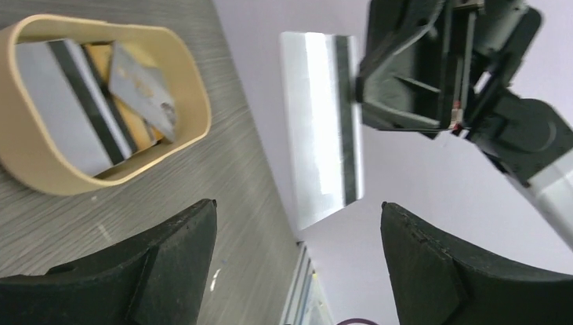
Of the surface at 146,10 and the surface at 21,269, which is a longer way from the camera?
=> surface at 146,10
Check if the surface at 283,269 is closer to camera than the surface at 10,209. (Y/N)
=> N
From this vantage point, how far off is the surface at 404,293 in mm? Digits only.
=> 112
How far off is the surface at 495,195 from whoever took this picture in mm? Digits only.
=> 576
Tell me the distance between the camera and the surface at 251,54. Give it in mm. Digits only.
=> 578
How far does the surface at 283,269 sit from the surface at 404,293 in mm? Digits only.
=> 464
